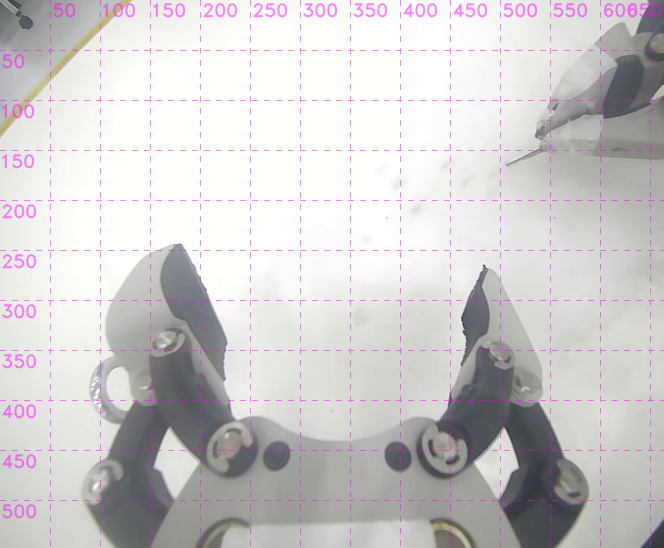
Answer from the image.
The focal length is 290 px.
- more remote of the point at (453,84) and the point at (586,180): the point at (453,84)
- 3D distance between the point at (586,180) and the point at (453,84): 188 mm
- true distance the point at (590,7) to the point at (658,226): 314 mm
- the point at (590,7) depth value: 318 mm
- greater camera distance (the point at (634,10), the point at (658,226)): the point at (634,10)
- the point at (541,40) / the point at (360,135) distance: 266 mm
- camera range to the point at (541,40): 322 mm
